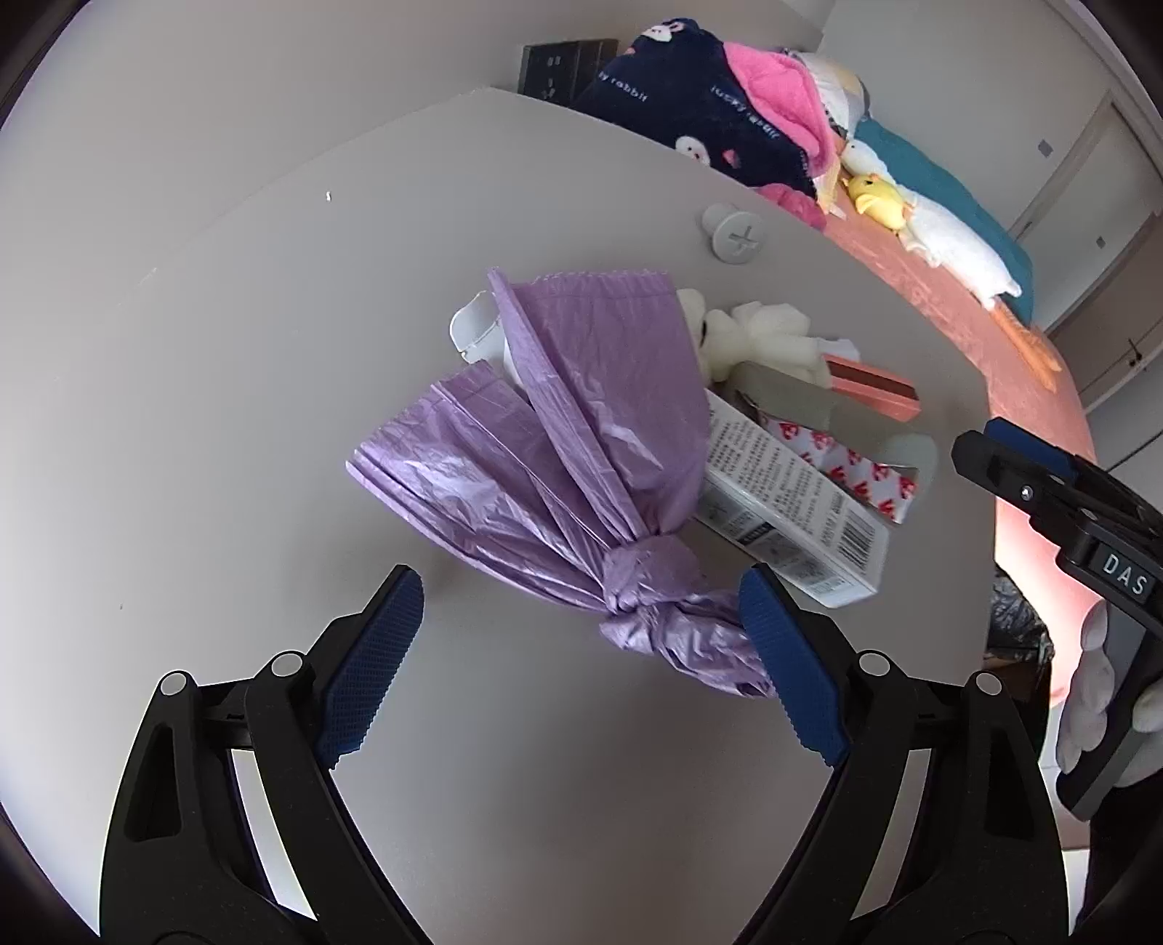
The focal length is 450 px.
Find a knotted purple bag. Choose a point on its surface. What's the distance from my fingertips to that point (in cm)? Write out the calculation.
Where the fingertips would meet: at (583, 580), depth: about 13.1 cm
Knotted purple bag: at (567, 496), depth: about 12.5 cm
Ahead = object depth - fingertip depth = 12.5 - 13.1 = -0.6 cm
Right of the fingertips: about -0.4 cm
Down from the fingertips: about -2.5 cm
Straight-line distance = sqrt(ahead^2 + right^2 + down^2) = sqrt((-0.6)^2 + (-0.4)^2 + (-2.5)^2) = 2.6 cm
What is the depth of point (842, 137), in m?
1.045
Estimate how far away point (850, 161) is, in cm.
102.1
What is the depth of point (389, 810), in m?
0.091
